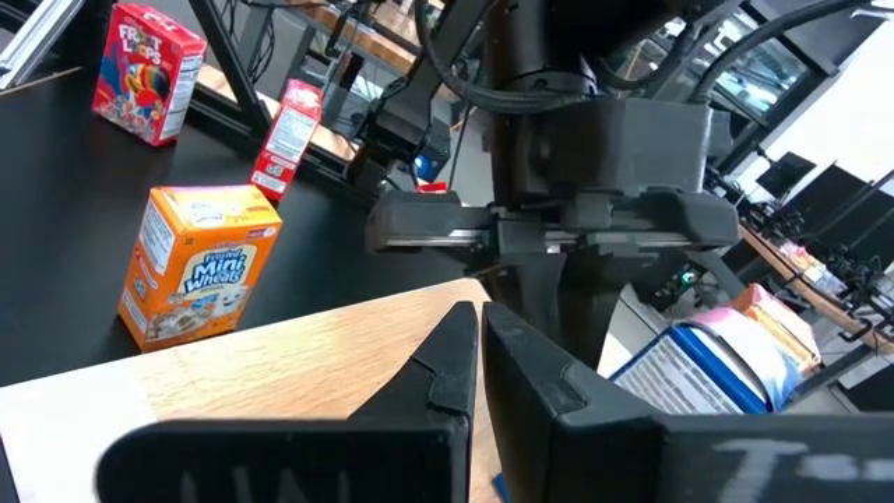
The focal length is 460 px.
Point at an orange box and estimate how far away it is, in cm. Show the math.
Pixel: (210, 229)
Edge pixels: (135, 250), (253, 284)
Size in the image = √((253 − 135)² + (284 − 250)²) = 123 px
Real size ≈ 8.1 cm
Depth = focal length × real size / size in the image = 460 × 8.1 / 123 = 30.3 cm
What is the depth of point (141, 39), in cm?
44.1
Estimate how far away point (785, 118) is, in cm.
410.7
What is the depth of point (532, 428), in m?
0.067
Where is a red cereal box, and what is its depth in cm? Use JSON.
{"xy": [154, 55], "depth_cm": 44.7}
